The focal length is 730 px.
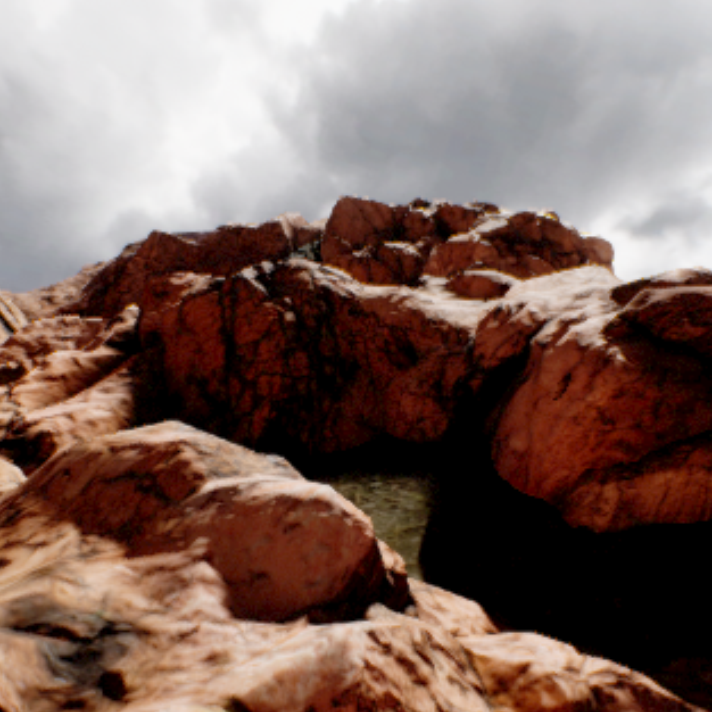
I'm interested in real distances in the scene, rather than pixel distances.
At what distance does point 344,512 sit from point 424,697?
15.2ft

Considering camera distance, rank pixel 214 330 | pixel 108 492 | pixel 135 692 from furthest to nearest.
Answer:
1. pixel 214 330
2. pixel 108 492
3. pixel 135 692

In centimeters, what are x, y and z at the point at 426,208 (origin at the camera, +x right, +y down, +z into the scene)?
(773, -1577, 8191)

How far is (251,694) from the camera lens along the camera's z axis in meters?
12.3

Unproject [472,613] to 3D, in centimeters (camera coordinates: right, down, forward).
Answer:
(357, 796, 2170)

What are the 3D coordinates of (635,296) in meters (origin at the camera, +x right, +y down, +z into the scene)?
(11.30, -2.24, 29.87)

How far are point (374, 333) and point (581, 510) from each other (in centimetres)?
1740

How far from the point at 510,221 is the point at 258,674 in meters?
59.7

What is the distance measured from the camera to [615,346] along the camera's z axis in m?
28.2

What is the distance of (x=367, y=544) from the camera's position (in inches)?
639

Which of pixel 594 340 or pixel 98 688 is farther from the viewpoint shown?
pixel 594 340

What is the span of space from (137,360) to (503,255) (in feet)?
118

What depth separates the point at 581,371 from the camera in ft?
93.5

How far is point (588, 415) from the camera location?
1070 inches

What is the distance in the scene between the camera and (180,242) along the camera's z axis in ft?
250

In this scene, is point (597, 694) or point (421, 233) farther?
point (421, 233)

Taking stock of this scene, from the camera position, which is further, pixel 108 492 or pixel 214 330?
pixel 214 330

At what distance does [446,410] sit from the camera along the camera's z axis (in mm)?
36430

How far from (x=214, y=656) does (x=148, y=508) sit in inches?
213

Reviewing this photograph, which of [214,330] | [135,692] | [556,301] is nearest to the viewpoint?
[135,692]

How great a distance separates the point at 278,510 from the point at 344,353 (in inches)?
953

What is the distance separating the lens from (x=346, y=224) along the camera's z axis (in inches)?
3039

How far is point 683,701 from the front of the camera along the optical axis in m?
16.8
